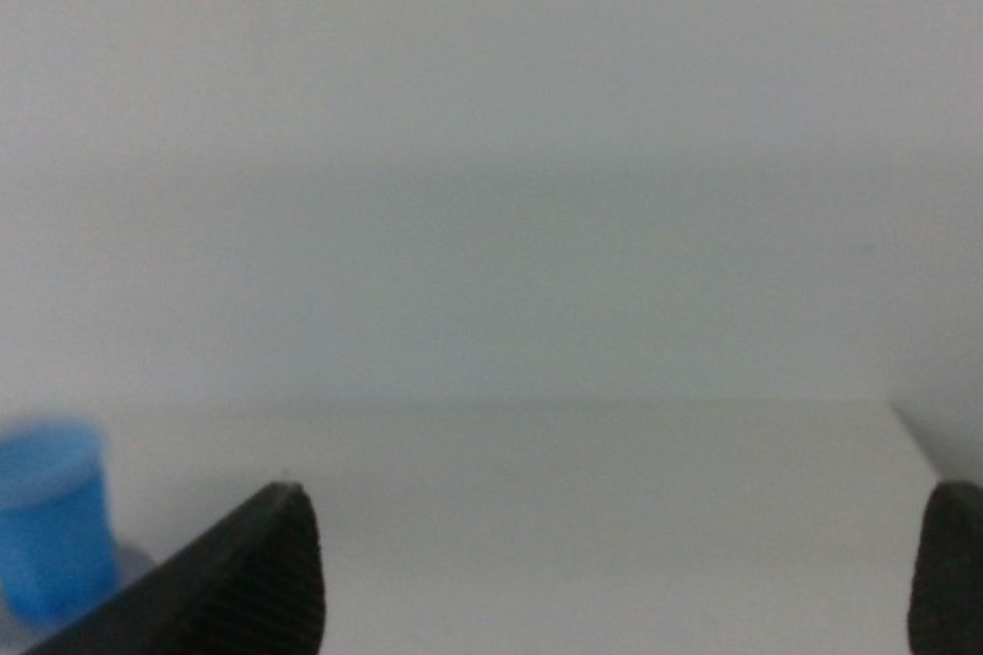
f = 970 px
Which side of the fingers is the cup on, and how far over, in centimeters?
26.8 centimetres left.
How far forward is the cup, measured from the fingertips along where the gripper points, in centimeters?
31.0 centimetres.
